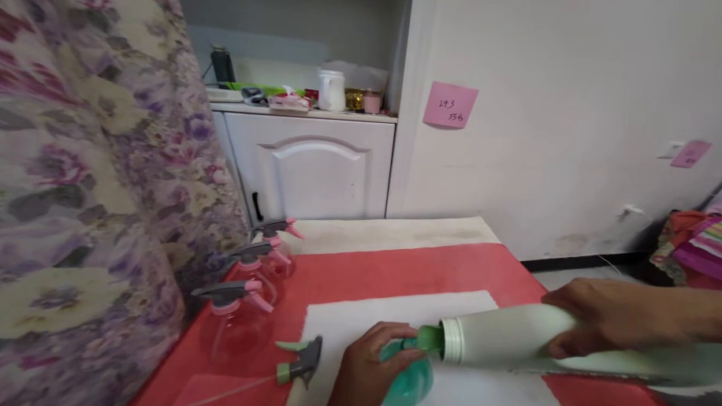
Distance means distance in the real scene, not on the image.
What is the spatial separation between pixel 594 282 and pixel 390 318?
1.159 feet

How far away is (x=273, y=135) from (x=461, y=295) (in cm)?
68.5

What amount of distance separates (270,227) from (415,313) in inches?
13.63

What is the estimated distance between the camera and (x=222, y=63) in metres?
0.808

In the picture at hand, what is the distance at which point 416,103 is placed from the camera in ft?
2.129

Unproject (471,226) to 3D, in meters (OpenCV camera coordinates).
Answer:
(0.384, 0.110, 0.839)

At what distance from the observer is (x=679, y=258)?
0.911m

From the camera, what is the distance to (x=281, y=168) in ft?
2.532

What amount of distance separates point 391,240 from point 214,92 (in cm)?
66.6

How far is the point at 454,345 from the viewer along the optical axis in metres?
0.281

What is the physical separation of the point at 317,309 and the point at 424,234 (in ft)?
1.331

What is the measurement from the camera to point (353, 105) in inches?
32.01

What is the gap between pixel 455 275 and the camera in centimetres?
61.0

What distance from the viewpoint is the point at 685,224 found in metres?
0.888

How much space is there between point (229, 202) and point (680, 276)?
1.869m

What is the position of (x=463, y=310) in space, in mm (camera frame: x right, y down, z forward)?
(201, 275, 481)

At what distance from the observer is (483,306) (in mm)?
500

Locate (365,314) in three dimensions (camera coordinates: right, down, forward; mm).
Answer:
(14, 267, 487)

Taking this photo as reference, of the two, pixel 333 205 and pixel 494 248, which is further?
pixel 333 205

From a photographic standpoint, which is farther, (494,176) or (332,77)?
(494,176)
